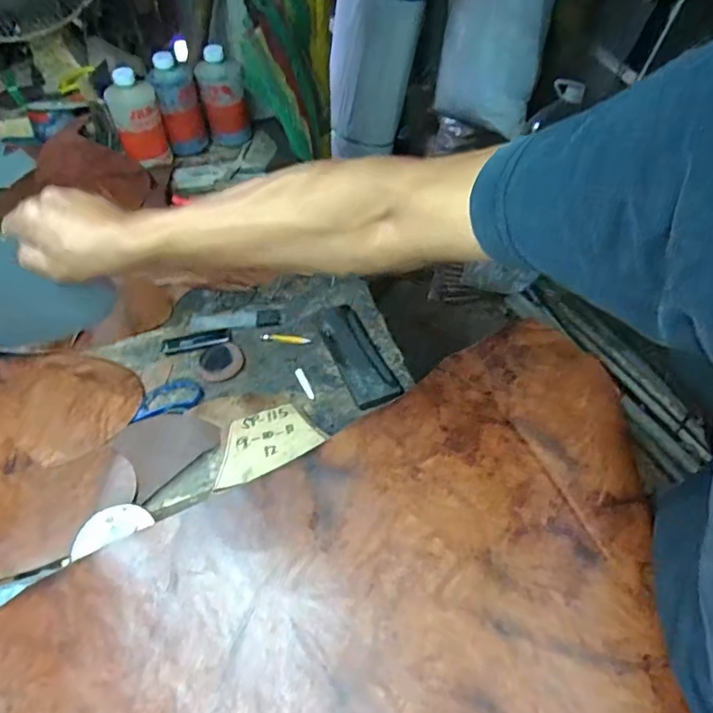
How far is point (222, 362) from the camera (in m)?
0.628
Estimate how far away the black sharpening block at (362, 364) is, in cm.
62.8
